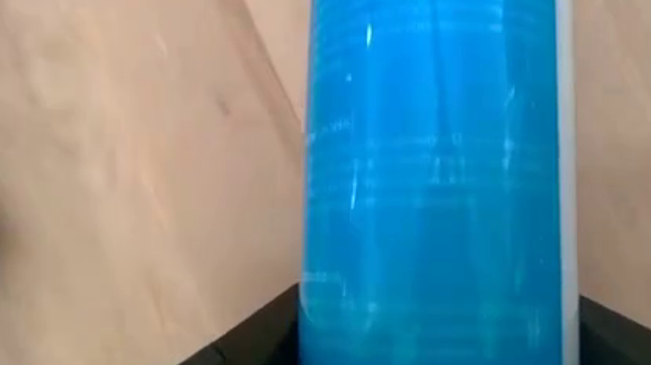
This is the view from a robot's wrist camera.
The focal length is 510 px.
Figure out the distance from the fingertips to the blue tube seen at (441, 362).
34 mm.
